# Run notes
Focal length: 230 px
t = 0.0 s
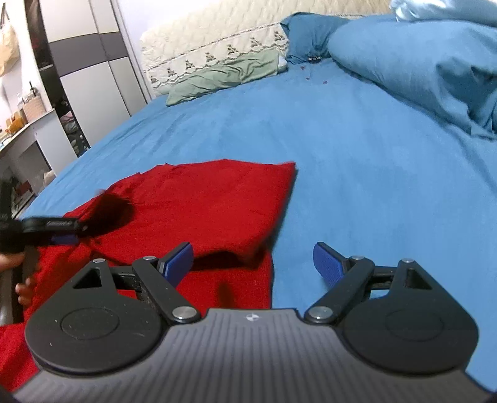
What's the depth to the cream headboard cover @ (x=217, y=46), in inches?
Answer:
Around 50.2 in
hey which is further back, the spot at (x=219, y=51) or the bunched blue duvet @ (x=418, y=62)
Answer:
The spot at (x=219, y=51)
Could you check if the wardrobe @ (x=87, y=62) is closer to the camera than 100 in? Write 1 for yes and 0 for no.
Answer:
1
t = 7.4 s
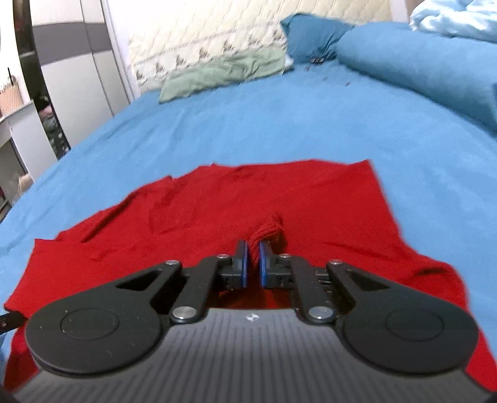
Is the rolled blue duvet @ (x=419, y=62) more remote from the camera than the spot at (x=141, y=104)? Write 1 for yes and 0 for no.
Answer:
0
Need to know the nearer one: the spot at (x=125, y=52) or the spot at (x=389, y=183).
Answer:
The spot at (x=389, y=183)
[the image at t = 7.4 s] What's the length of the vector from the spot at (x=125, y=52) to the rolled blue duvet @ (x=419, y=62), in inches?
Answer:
Around 70.3 in
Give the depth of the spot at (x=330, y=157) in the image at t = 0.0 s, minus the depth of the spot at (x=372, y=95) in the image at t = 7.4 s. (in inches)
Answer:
-7.1 in
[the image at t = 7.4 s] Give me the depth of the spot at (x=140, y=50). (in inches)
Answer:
Around 48.4 in
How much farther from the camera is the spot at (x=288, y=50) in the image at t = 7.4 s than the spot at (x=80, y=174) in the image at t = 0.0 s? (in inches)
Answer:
19.5 in
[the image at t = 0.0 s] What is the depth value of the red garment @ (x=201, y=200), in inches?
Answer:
Around 9.6 in
